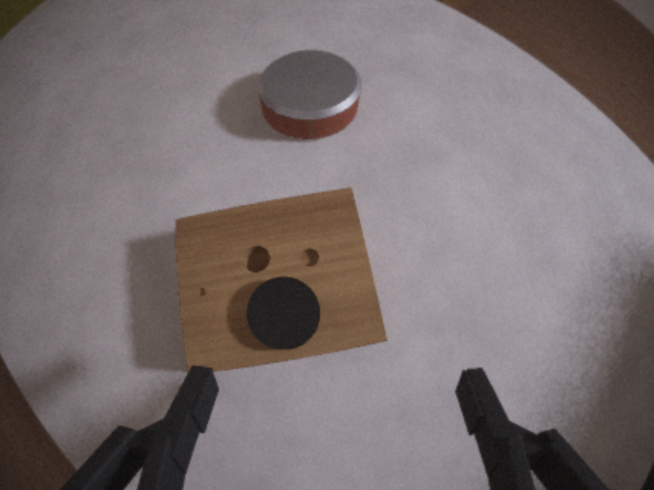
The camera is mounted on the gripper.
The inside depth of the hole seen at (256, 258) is 0.5 inches.
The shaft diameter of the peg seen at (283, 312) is 1.5 inches.
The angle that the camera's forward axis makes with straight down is 19 degrees.
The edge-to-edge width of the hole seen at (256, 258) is 0.6 inches.
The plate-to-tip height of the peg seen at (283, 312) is 0.4 inches.
